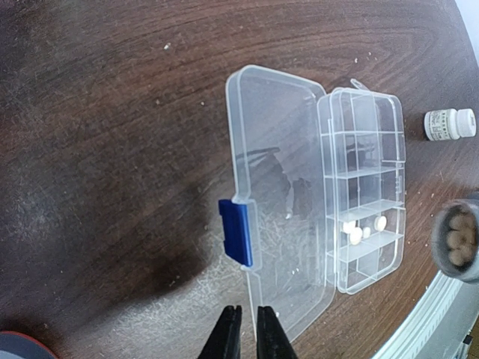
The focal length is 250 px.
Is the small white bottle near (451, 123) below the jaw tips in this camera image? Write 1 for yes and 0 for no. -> 0.
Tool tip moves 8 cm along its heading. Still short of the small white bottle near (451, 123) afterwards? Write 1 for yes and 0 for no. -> 1
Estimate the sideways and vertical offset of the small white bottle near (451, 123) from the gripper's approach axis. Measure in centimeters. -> Move 18.6 cm right and 6.8 cm up.
